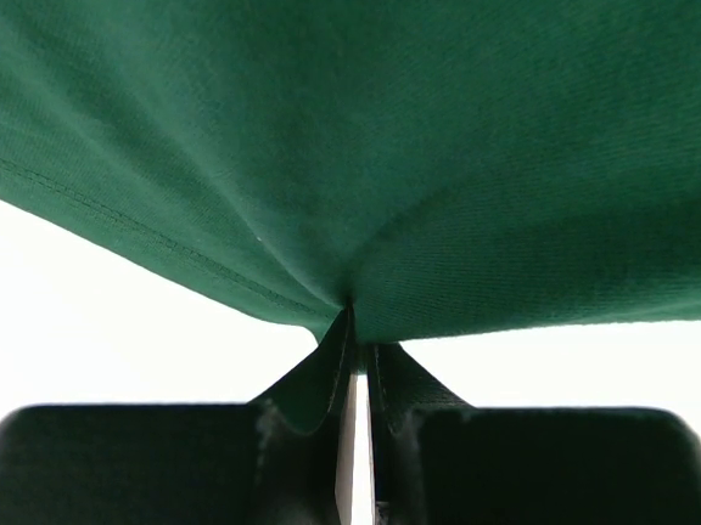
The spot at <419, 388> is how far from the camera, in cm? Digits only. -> 8.1
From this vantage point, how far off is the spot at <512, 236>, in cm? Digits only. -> 9.5
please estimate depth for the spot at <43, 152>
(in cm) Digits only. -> 12.2
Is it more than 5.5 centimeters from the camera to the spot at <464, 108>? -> Yes
